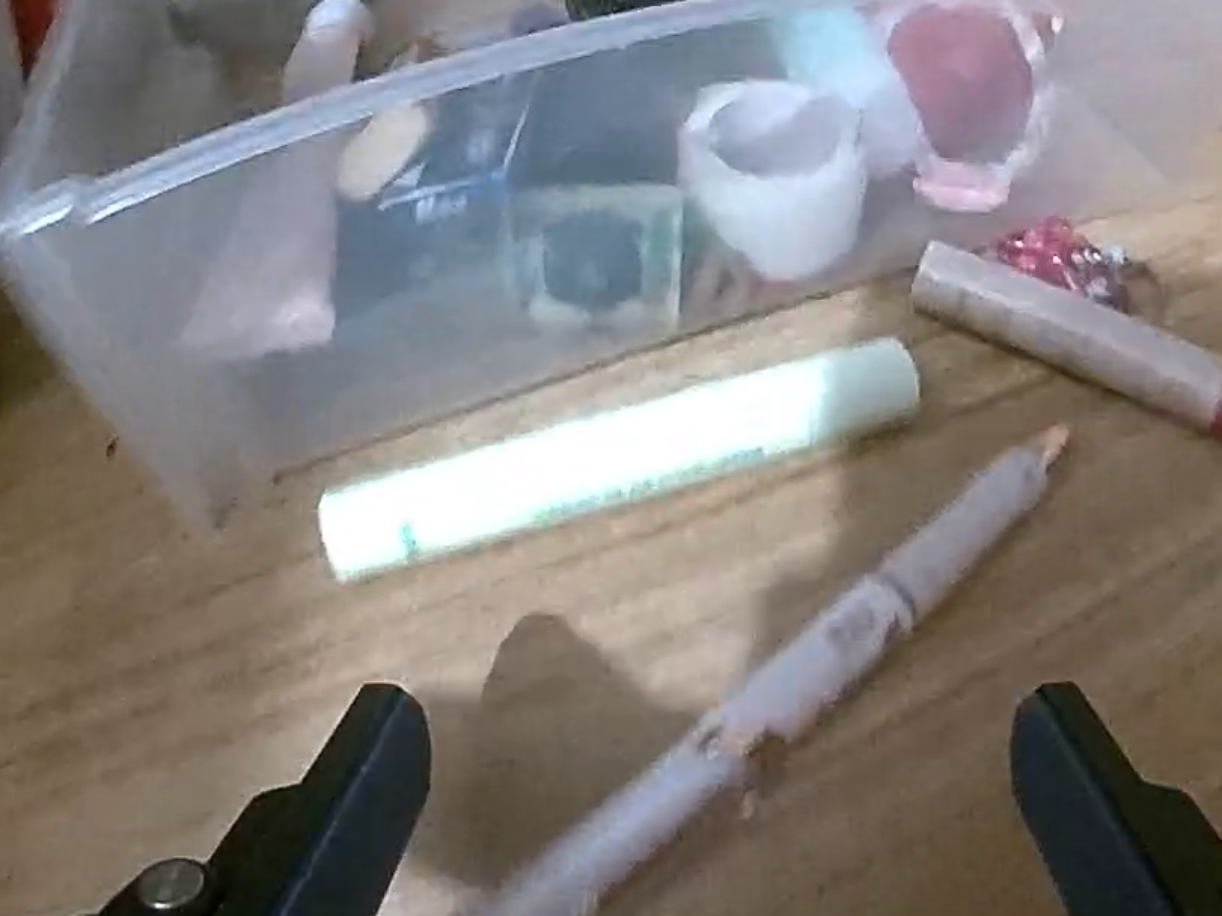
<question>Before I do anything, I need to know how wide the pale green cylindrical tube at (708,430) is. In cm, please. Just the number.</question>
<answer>1.6</answer>
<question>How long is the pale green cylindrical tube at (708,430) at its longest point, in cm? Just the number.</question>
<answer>10.8</answer>
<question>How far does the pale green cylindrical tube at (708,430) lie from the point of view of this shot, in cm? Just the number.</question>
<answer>15.7</answer>
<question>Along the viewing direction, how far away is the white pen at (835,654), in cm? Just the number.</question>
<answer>14.1</answer>
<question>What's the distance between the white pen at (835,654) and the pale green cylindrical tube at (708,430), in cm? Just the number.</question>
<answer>4.4</answer>
